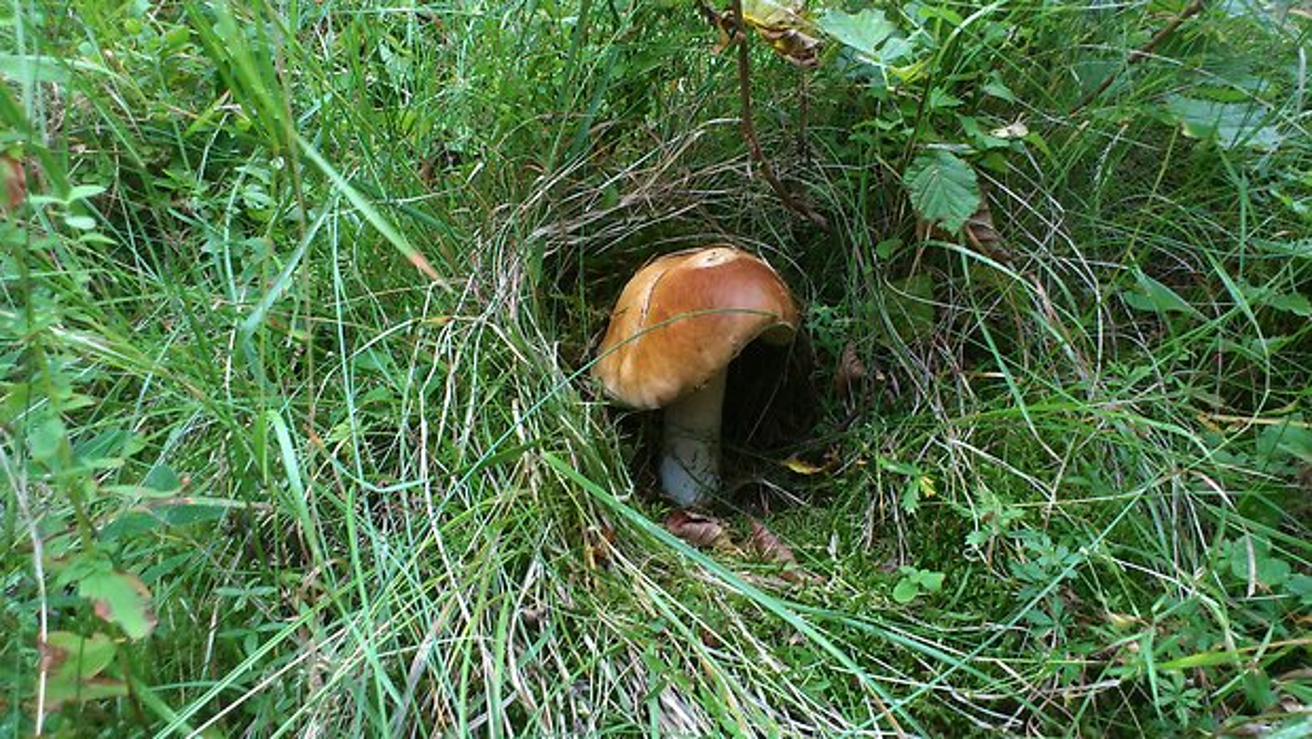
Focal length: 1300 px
[request] Depth estimate for the mushroom at 690,350, please. Answer in m.
[reply] Around 0.726 meters.
[request] Work out how far the mushroom stem is from the camera's viewpoint. Answer in m.
[reply] Maybe 0.837 meters.
[request] What's the camera's distance to the broad green leaf at 83,691 in m?
[reply] The camera is 0.525 meters from the broad green leaf at 83,691.
[request] i need the depth for the spot at 957,579
Answer in m.
[reply] Looks like 0.660 meters.
[request] Tell me the distance from the viewpoint to the spot at 578,341. Answer in m.
[reply] Close to 0.838 meters.
